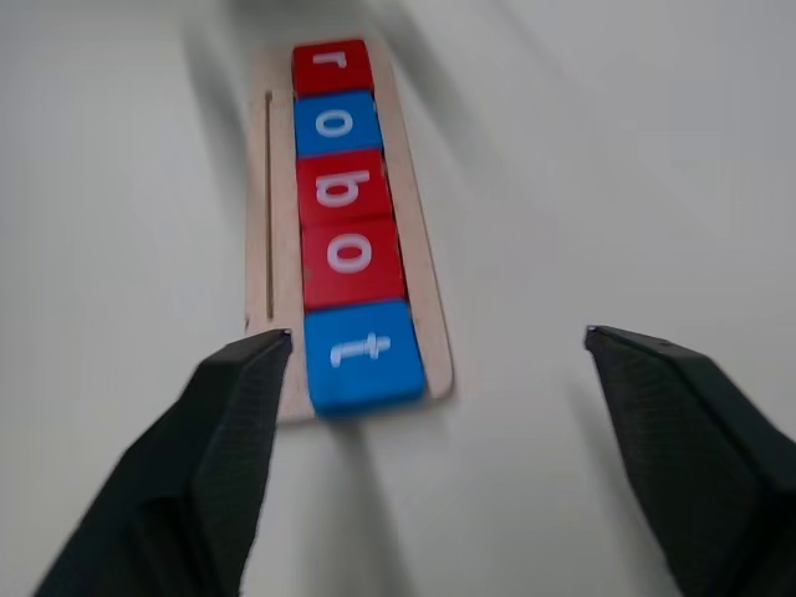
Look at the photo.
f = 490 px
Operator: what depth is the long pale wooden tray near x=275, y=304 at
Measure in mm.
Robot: The depth is 153 millimetres.
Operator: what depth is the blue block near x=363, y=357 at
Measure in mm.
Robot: The depth is 137 millimetres.
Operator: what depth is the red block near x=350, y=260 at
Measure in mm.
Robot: The depth is 152 millimetres.
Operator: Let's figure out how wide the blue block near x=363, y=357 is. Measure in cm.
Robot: Maybe 3 centimetres.
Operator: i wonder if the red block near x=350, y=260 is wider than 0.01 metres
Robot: yes
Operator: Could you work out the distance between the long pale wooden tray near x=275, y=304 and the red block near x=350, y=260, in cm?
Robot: 3 centimetres
